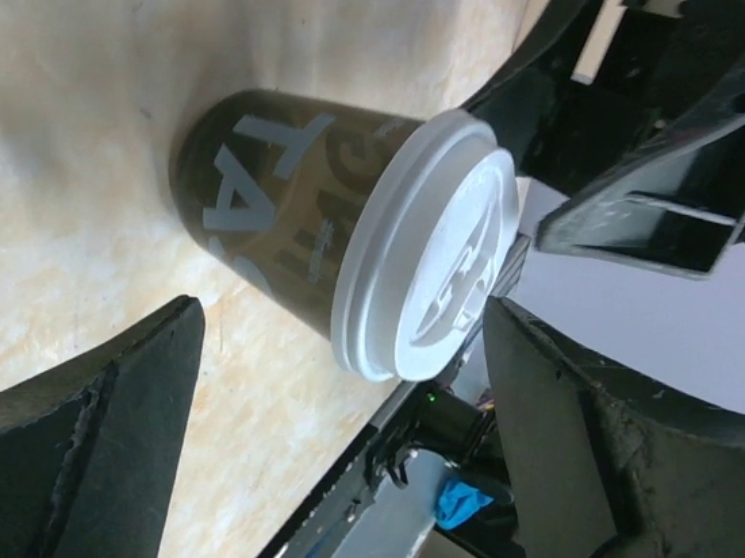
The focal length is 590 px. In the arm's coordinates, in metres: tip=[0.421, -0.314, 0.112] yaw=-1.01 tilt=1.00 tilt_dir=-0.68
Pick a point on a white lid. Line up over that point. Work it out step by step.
White lid: pixel (437, 230)
Spot straight below the gripper: (110, 203)
Offset right in the picture ~ 0.030 m
Offset up in the picture ~ 0.012 m (measured parallel to the ground, though from here the point appears below the landing spot)
Picture right, in the arm's axes = (cos(yaw), sin(yaw)) = (cos(-1.01), sin(-1.01)) = (0.532, -0.847)
Picture up, in the arm's axes = (-sin(yaw), cos(yaw)) = (0.847, 0.532)
Move = offset right * picture right + offset up * picture up = 0.030 * (0.532, -0.847) + 0.012 * (0.847, 0.532) = (0.026, -0.019) m
Target = tip + move = (0.421, -0.314) + (0.026, -0.019) = (0.447, -0.333) m
Distance to move = sqrt(0.026**2 + (-0.019)**2) = 0.032 m
Lined up to begin with (within 0.02 m)? 0.032 >= 0.02, so no
